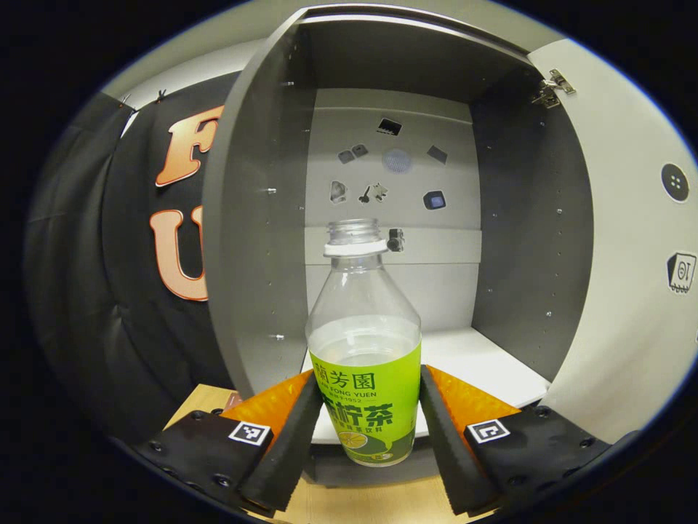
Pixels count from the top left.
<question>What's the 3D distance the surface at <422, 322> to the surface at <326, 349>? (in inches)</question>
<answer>The distance is about 15.3in.</answer>
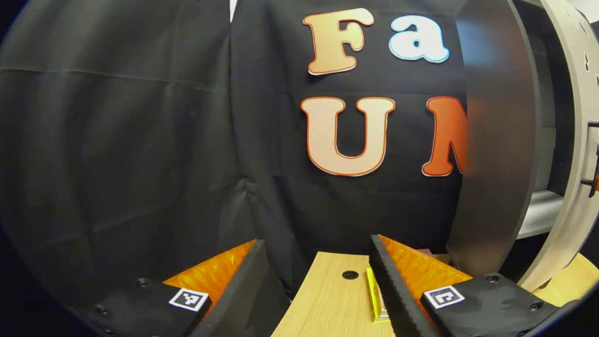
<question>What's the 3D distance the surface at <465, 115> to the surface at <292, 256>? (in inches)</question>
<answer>The distance is about 36.4in.</answer>
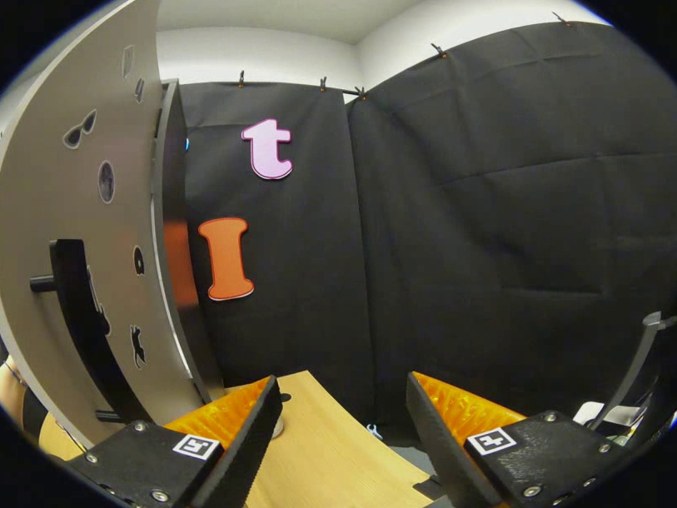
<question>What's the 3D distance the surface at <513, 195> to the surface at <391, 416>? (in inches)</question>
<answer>The distance is about 45.9in.</answer>
